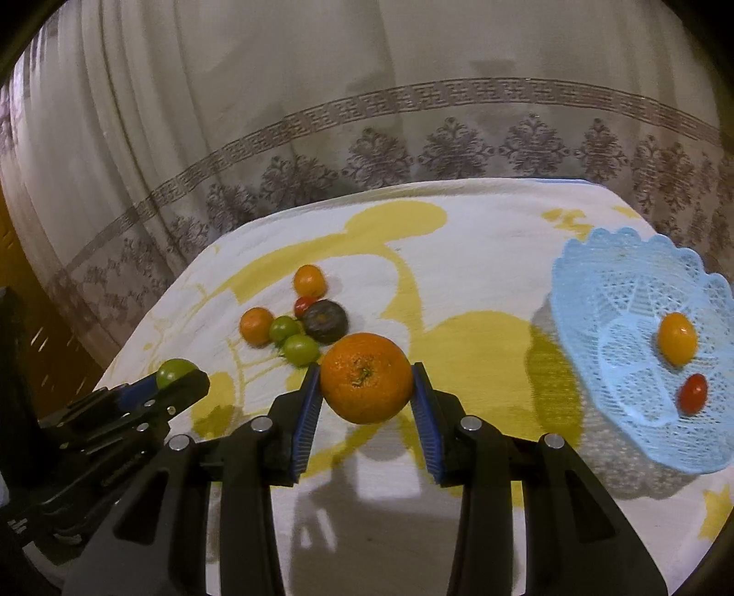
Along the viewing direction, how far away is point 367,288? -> approx. 295 mm
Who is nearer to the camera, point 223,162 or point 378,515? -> point 378,515
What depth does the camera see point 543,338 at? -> approx. 187 mm
